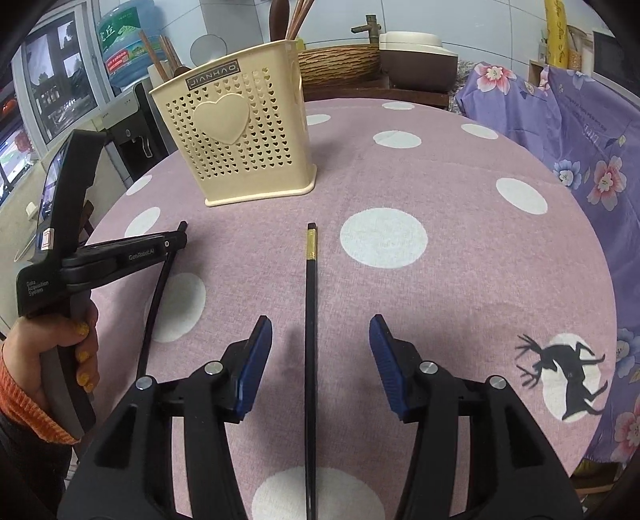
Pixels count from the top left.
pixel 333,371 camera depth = 5 inches
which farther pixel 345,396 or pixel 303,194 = Pixel 303,194
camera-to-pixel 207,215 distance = 10 inches
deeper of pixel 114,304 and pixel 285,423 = Pixel 114,304
